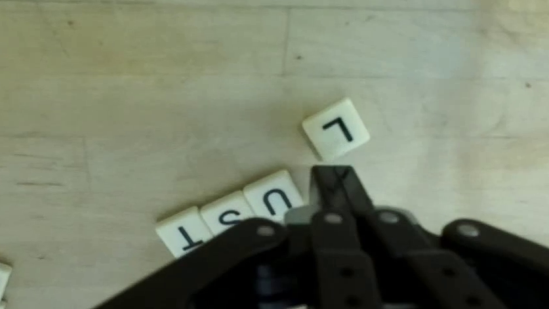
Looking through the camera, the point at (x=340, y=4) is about 155 millimeters away.
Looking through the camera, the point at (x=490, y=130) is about 185 millimeters away.
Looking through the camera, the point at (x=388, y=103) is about 174 millimeters away.
